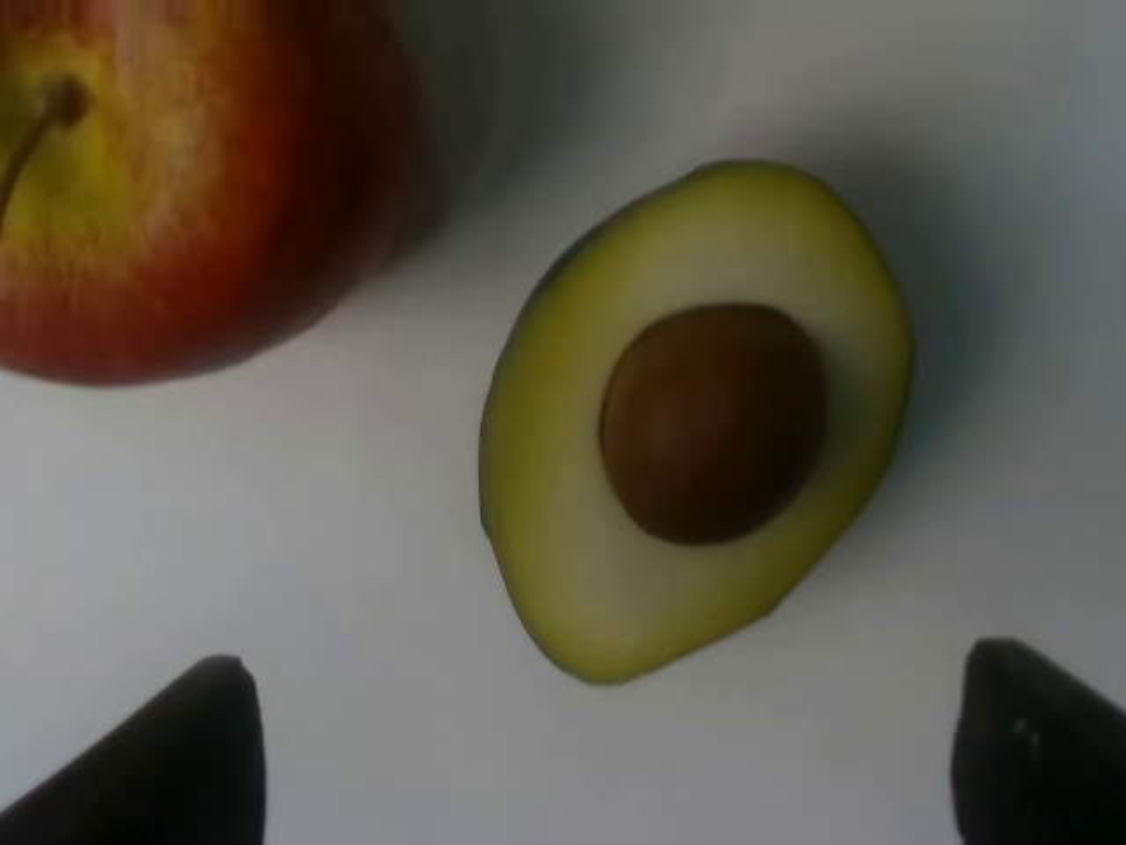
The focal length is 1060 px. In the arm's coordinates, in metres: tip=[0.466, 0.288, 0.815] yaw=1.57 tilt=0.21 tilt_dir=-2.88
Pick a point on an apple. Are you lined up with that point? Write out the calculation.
Apple: at (185, 175)
Spot straight below the gripper: (610, 550)
Offset right in the image ≈ -0.053 m
Offset up in the image ≈ 0.059 m
Image right, in the arm's axes = (cos(yaw), sin(yaw)) = (cos(1.57), sin(1.57)) = (0.001, 1.000)
Image up, in the arm's axes = (-sin(yaw), cos(yaw)) = (-1.000, 0.001)
Move = offset right × image right + offset up × image up = -0.053 × (0.001, 1.000) + 0.059 × (-1.000, 0.001) = (-0.059, -0.053) m
Target = tip + move = (0.466, 0.288) + (-0.059, -0.053) = (0.407, 0.235) m
Length of the move = √((-0.059)² + (-0.053)²) = 0.079 m
Lined up (within 0.02 m)? 0.079 ≥ 0.02, so no
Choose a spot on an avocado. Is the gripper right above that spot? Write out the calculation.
Avocado: at (704, 414)
Spot straight below the gripper: (610, 550)
Offset right in the image ≈ 0.014 m
Offset up in the image ≈ 0.025 m
Image right, in the arm's axes = (cos(yaw), sin(yaw)) = (cos(1.57), sin(1.57)) = (0.001, 1.000)
Image up, in the arm's axes = (-sin(yaw), cos(yaw)) = (-1.000, 0.001)
Move = offset right × image right + offset up × image up = 0.014 × (0.001, 1.000) + 0.025 × (-1.000, 0.001) = (-0.025, 0.014) m
Target = tip + move = (0.466, 0.288) + (-0.025, 0.014) = (0.441, 0.302) m
Length of the move = √((-0.025)² + 0.014²) = 0.029 m
Lined up (within 0.02 m)? 0.029 ≥ 0.02, so no
